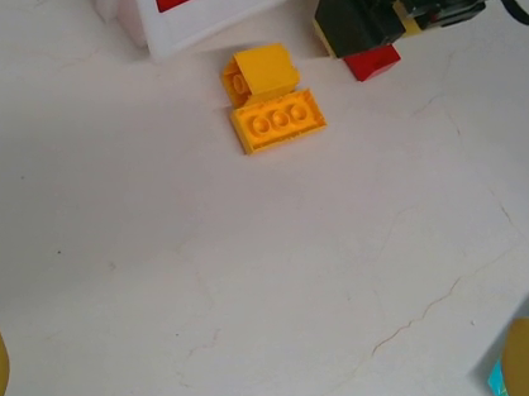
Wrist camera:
**Question:** Tell me the width of the glossy studded yellow brick at <267, 124> in the real world. Roughly is fine.
**Answer:** 3 cm.

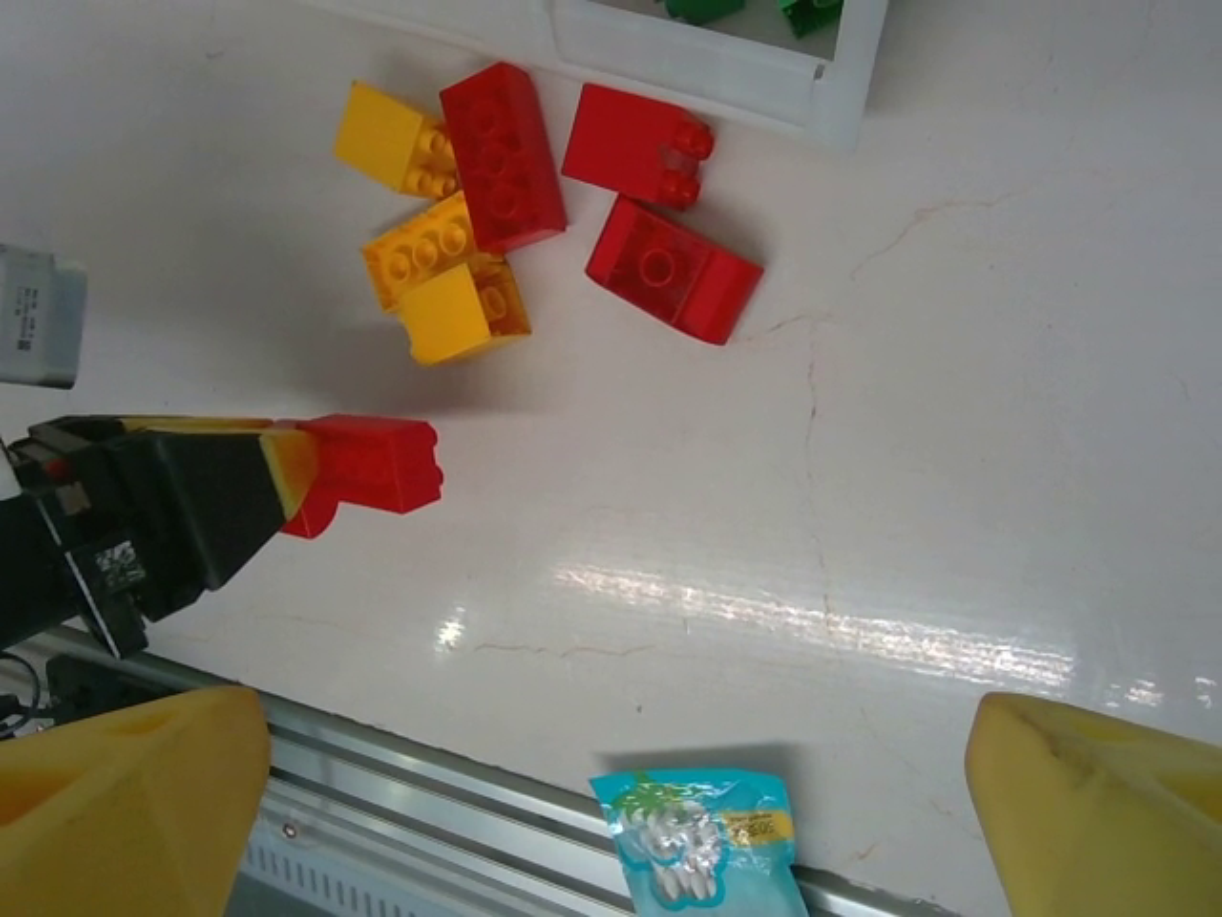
**Question:** Tell me the width of the red sloped lego at <493, 115> in the real world. Roughly is fine.
**Answer:** 4 cm.

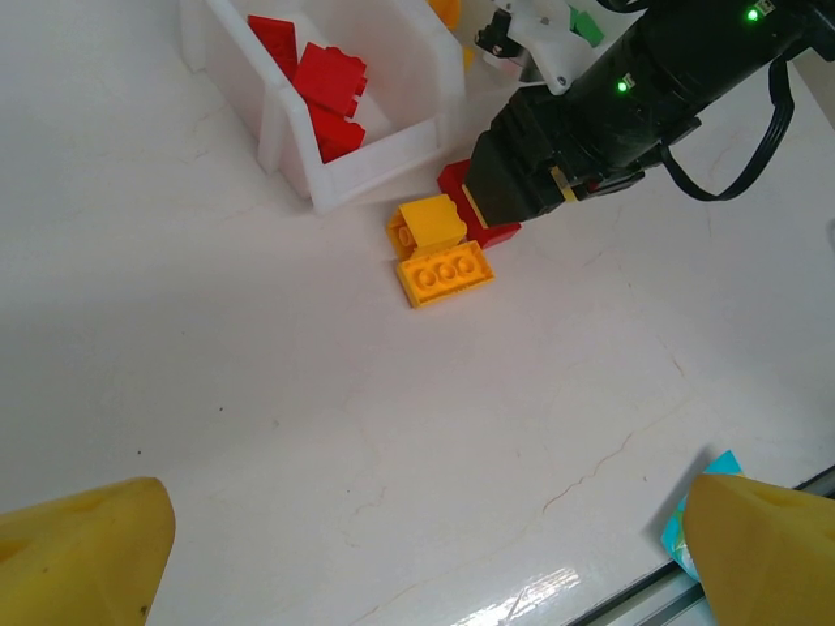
**Question:** Tell me the width of the yellow-orange lego at <436, 277> in the real world. Roughly is fine.
**Answer:** 3 cm.

